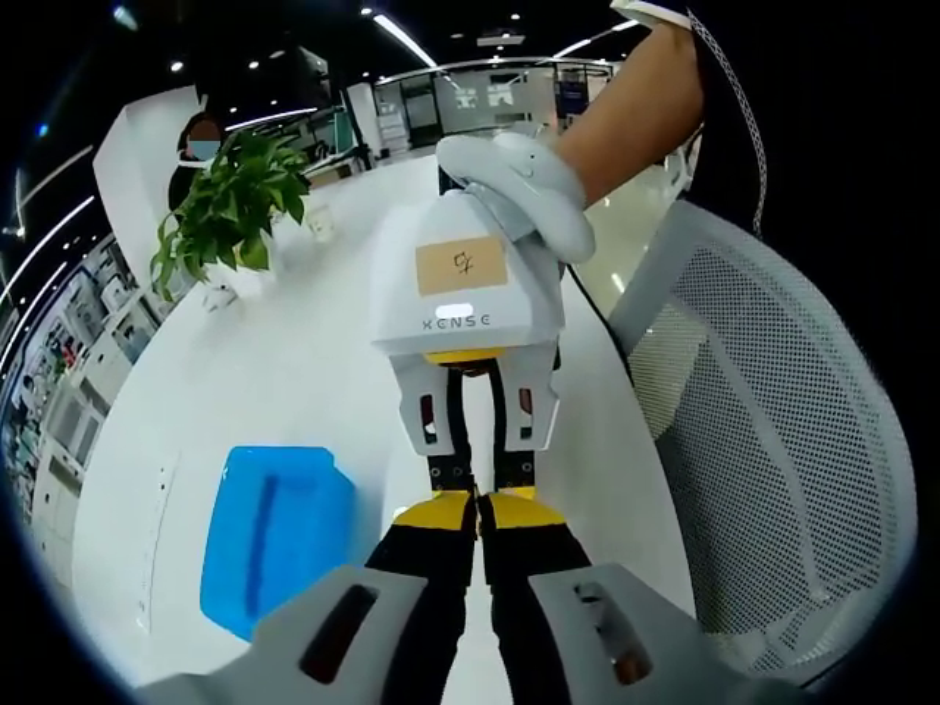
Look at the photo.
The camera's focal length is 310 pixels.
To get the tan sticker over to the blue container @ (x=285, y=503), would it have to go right or left in the image?
[A] right
[B] left
B
From where the camera sits, is the tan sticker farther or closer than the leafy plant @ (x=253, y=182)?
[A] farther
[B] closer
B
Imagine someone sliding the tan sticker over to the leafy plant. Right or left, in the image?
[A] left
[B] right
A
The tan sticker is staying where it is; to get the blue container @ (x=285, y=503) there, must it go farther from the camera or closer to it?
[A] farther
[B] closer
B
To head to the leafy plant, should the blue container @ (x=285, y=503) move down or up in the image?
[A] up
[B] down
A
Which way does the tan sticker have to go in the picture to reach the blue container @ (x=285, y=503)? Up or down?
[A] up
[B] down
B
